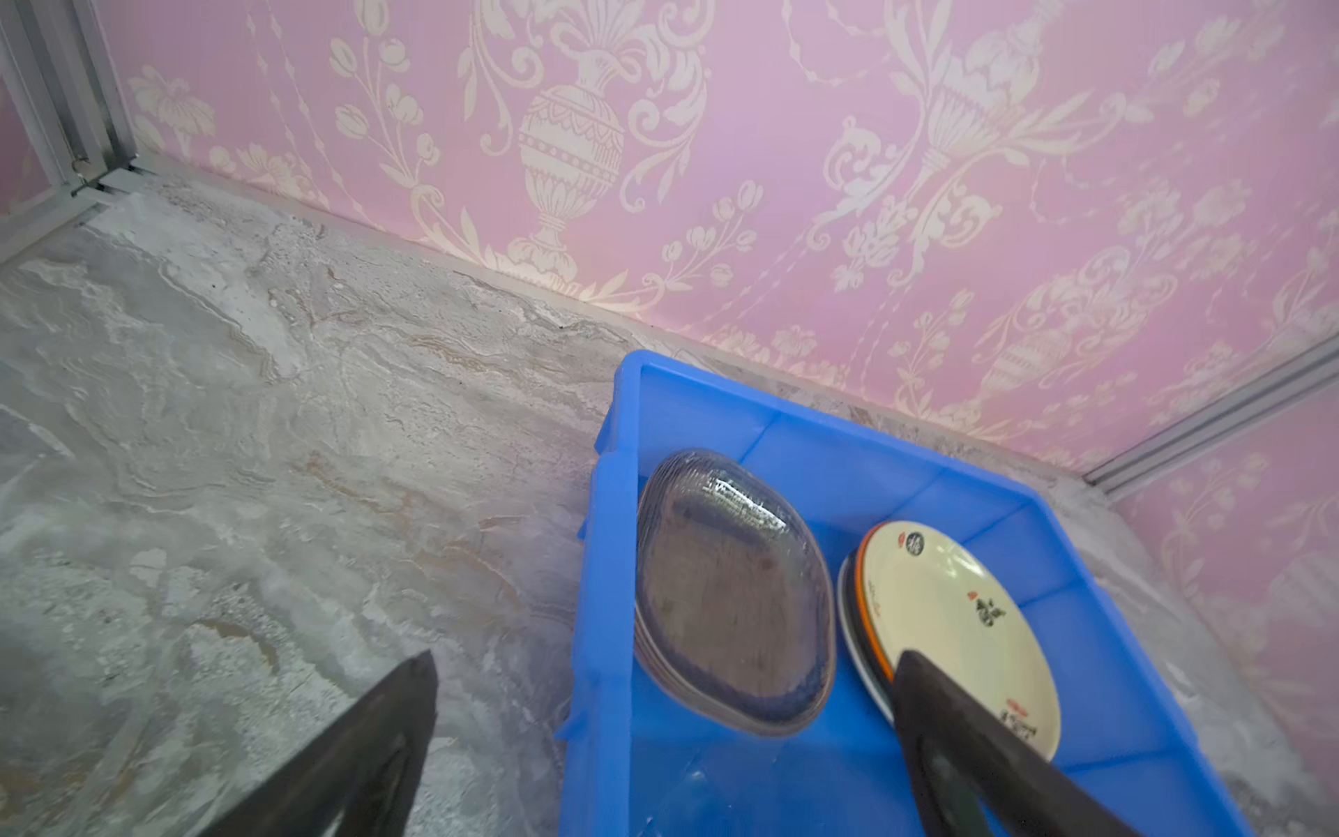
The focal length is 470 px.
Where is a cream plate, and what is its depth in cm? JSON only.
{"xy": [936, 605], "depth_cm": 34.6}
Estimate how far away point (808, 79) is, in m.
0.350
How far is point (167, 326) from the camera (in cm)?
26.8
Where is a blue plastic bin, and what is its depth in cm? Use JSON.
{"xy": [662, 771], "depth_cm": 23.2}
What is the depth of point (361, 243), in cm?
37.1
